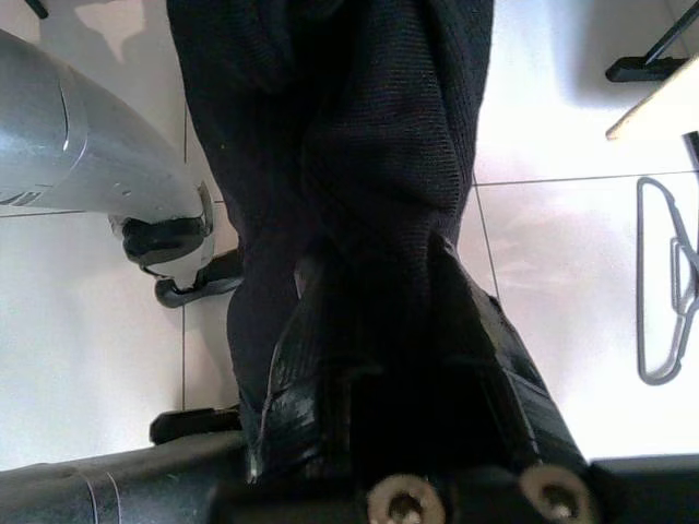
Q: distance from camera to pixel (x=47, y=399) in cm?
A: Pixel (x=47, y=399) sits about 70.9 centimetres away.
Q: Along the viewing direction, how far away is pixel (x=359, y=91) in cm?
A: That's 6.9 centimetres.
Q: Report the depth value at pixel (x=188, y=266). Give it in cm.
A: About 54.8 centimetres.
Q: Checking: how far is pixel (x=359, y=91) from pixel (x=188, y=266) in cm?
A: Approximately 52.3 centimetres.
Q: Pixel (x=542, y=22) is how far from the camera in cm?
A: I'd say 97.9 centimetres.
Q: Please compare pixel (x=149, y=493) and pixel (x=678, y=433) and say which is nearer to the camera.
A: Pixel (x=149, y=493), by the look of it.
